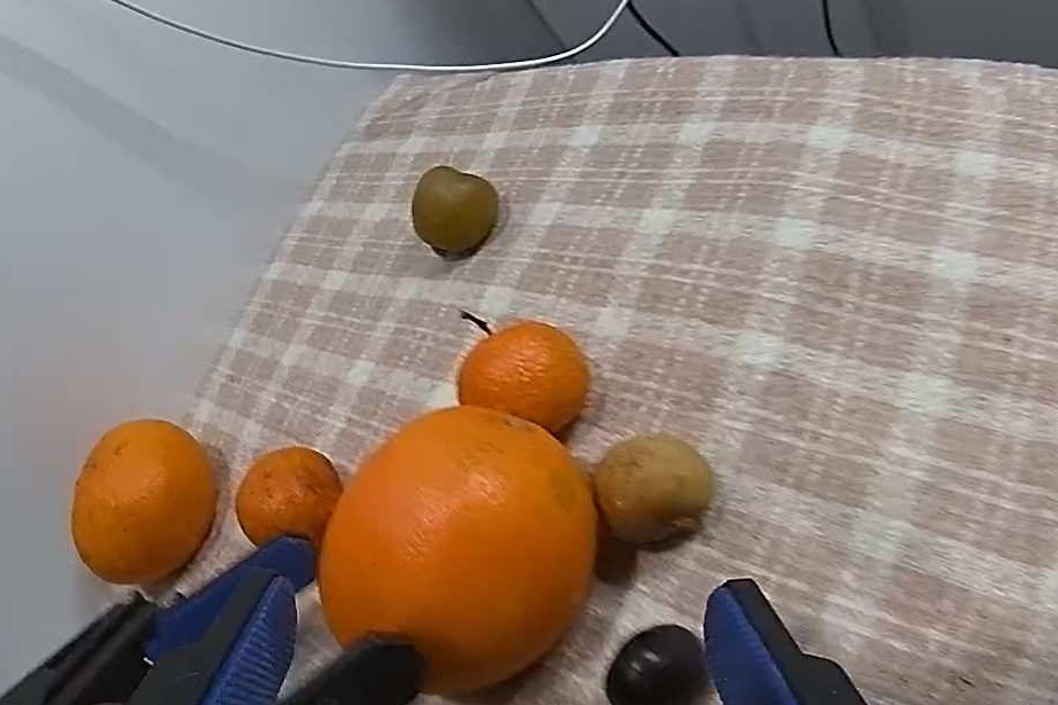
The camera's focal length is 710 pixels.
Suppose the fingers open to 1 cm. Is the greenish-brown wrinkled fruit at (453, 204) narrow enough to slip between them? (Y/N)
Answer: N
The brown fruit at (650, 483) is the destination. Which way should the greenish-brown wrinkled fruit at (453, 204) be pushed: left or right?
Answer: right
To bring the brown fruit at (650, 483) over to the greenish-brown wrinkled fruit at (453, 204), does the robot need to move it down or up in the image?
Answer: up
The greenish-brown wrinkled fruit at (453, 204) is fixed. To meet it, should the brown fruit at (650, 483) go farther from the camera or closer to the camera? Reply with one of those two words.
Answer: farther
